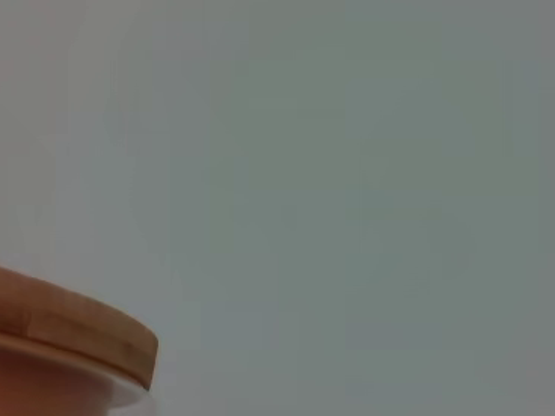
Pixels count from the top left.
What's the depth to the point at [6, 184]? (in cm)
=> Depth: 39.1 cm.
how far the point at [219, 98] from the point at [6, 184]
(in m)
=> Just about 0.094 m.
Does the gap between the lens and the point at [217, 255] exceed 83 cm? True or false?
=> False.
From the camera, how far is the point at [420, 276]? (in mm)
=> That's 349 mm.
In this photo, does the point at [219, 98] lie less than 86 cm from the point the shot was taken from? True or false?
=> True.
